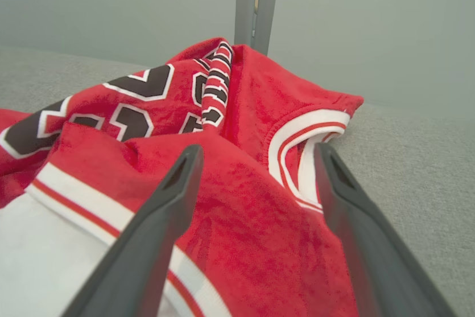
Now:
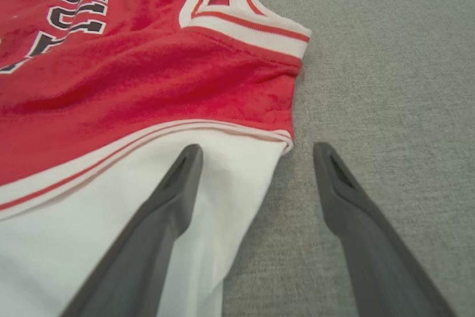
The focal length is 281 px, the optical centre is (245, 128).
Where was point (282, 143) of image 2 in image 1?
out of view
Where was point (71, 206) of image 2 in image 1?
out of view
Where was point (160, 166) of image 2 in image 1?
out of view
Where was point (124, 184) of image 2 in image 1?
out of view
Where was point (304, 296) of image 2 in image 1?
out of view
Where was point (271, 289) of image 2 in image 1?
out of view
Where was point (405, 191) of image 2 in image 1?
out of view
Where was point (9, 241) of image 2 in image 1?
out of view
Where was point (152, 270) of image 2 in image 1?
on the gripper
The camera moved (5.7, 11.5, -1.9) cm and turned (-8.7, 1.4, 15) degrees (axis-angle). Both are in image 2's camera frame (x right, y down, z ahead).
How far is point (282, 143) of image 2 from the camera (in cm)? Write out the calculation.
In image 1: out of view, so can't triangulate
Estimated depth ≈ 12.5 cm
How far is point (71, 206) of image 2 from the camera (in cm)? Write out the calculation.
In image 1: out of view, so can't triangulate
Estimated depth ≈ 11.4 cm
